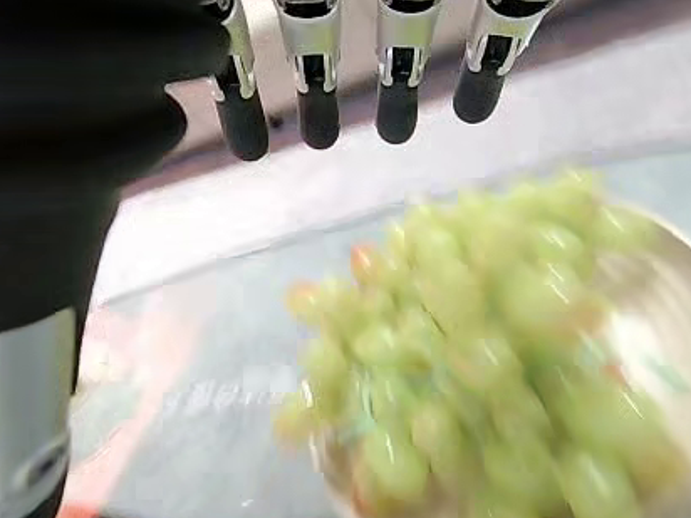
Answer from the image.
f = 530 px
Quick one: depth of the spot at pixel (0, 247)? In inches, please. 2.4in
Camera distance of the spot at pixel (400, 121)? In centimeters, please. 17.8cm
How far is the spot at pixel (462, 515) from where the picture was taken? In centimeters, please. 12.6cm
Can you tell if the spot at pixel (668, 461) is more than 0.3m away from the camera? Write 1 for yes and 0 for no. 0
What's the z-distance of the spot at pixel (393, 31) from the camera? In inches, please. 6.1in
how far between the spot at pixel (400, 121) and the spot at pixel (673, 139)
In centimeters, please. 24.0cm
